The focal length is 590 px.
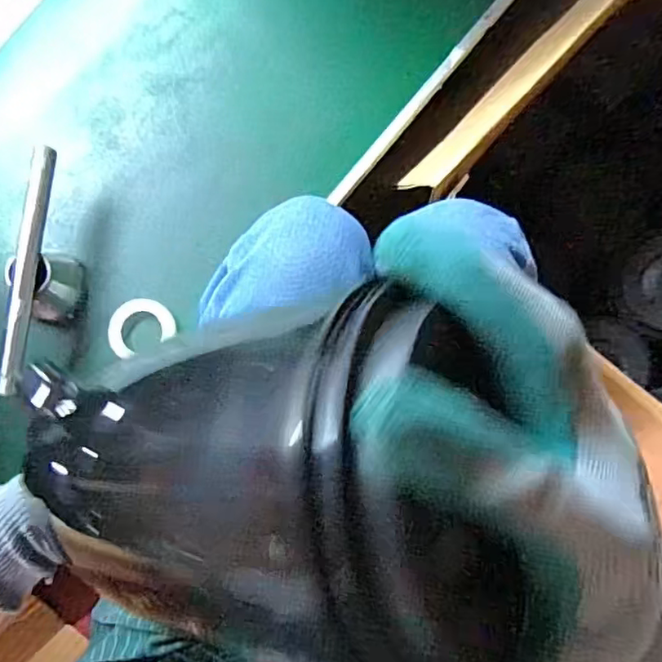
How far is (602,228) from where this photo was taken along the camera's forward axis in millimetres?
764

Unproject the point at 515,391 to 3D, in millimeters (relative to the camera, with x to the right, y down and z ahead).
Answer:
(52, 18, 179)

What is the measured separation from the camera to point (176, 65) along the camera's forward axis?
0.538 metres

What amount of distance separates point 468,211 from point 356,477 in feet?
1.020

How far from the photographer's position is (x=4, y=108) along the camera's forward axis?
20.34 inches

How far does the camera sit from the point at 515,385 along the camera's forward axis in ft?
0.587

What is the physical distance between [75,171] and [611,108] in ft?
1.961

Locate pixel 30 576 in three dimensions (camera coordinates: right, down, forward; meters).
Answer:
(-0.155, 0.126, 0.282)

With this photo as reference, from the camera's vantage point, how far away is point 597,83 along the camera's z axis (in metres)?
0.728

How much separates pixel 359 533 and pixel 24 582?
0.231 meters

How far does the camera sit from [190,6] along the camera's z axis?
0.547 m

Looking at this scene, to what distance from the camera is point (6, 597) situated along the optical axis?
0.907ft

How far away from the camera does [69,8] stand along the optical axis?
1.761 ft

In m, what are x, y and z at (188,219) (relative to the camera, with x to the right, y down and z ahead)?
(-0.133, -0.100, 0.530)

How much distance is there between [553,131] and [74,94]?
537mm

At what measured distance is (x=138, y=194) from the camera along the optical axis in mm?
528

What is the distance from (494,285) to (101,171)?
0.453m

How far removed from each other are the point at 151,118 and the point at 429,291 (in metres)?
0.448
